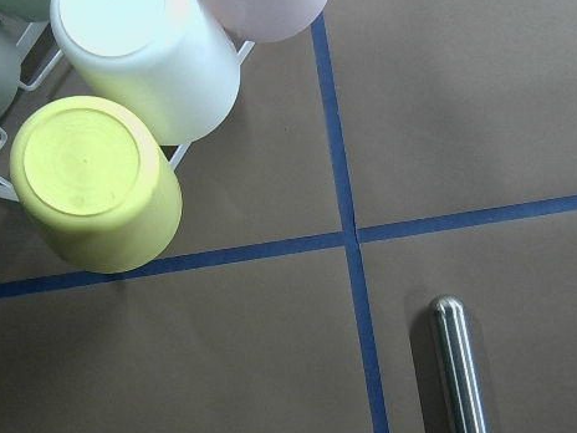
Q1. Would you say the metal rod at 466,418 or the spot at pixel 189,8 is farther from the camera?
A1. I'd go with the metal rod at 466,418.

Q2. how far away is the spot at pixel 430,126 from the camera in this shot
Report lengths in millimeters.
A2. I'd estimate 387 millimeters.

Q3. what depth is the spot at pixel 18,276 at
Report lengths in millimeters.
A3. Depth: 386 millimeters.

